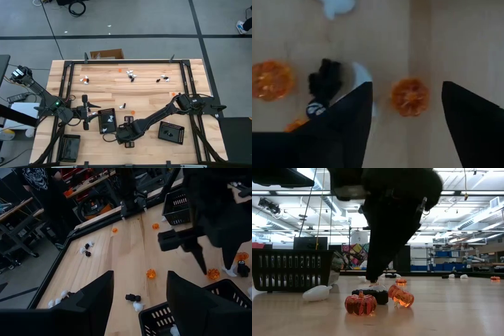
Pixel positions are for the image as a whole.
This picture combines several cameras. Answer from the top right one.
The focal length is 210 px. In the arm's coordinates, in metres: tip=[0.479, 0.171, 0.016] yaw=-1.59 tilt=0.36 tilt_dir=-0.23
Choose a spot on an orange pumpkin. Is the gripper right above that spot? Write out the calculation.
Orange pumpkin: at (410, 97)
Where the gripper would land: (402, 84)
Offset right in the picture ≈ 0.004 m
Offset up in the picture ≈ -0.007 m
Picture right, in the arm's axes = (cos(yaw), sin(yaw)) = (cos(-1.59), sin(-1.59)) = (-0.019, -1.000)
Picture up, in the arm's axes = (-sin(yaw), cos(yaw)) = (1.000, -0.019)
Move = offset right × picture right + offset up × picture up = 0.004 × (-0.019, -1.000) + (-0.007) × (1.000, -0.019) = (-0.007, -0.004) m
New position = tip + move = (0.479, 0.171) + (-0.007, -0.004) = (0.472, 0.167) m
Length of the move = √((-0.007)² + (-0.004)²) = 0.008 m
Lined up (within 0.02 m)? 0.008 < 0.02, so yes
